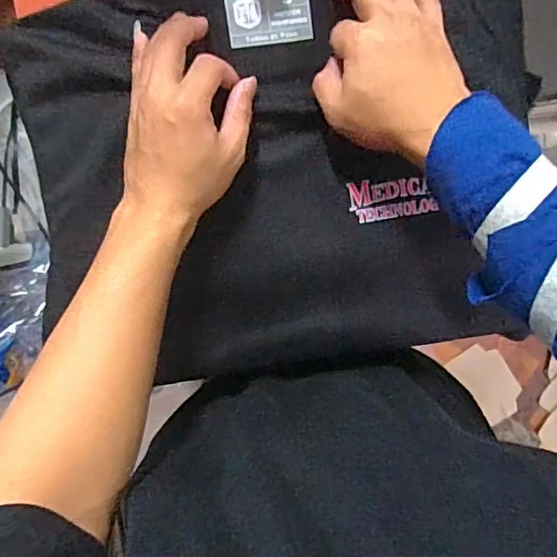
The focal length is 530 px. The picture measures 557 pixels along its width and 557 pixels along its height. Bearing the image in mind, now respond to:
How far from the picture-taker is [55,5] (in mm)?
408

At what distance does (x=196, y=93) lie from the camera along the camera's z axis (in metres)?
0.365

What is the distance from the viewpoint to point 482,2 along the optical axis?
1.417ft

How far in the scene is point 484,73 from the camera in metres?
0.436

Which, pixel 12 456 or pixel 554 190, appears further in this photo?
pixel 554 190

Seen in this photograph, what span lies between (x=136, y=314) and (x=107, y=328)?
0.81 inches

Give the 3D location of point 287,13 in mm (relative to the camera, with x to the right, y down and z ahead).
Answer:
(7, -208, 420)

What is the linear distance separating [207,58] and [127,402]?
24.6cm

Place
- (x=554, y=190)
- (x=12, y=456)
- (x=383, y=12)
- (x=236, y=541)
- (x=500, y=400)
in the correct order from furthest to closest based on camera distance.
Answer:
(x=500, y=400) > (x=383, y=12) > (x=554, y=190) > (x=12, y=456) > (x=236, y=541)

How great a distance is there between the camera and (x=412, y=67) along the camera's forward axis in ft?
1.160

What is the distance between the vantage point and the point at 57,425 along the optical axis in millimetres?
301

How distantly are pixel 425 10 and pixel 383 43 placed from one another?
0.182ft

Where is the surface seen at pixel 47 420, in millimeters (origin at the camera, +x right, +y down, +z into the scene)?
(-132, 81, 299)

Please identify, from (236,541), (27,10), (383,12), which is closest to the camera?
(236,541)

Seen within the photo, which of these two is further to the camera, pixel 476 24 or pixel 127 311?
pixel 476 24

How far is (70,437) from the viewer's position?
30.3cm

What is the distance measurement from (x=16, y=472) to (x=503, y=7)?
0.484m

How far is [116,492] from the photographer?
1.038 ft

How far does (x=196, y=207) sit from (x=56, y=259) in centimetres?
14.4

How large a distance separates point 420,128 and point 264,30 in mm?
159

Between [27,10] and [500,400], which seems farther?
[500,400]

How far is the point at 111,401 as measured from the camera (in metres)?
0.324

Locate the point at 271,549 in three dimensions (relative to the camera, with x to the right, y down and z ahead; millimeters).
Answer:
(-3, 126, 240)
